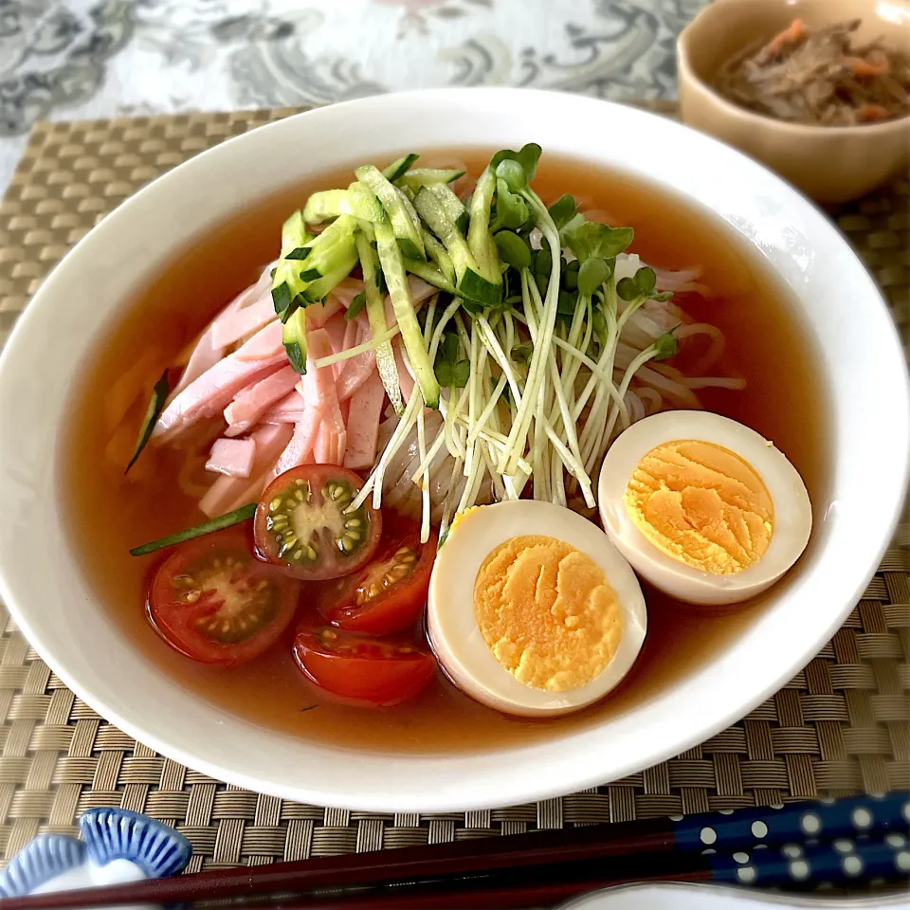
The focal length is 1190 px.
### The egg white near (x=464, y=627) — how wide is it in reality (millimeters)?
43 millimetres.

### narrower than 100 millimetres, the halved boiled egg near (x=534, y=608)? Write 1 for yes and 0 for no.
1

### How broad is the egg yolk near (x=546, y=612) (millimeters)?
33 millimetres.

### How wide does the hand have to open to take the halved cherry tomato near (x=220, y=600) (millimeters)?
30 millimetres.

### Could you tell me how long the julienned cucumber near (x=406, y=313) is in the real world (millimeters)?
53 millimetres.

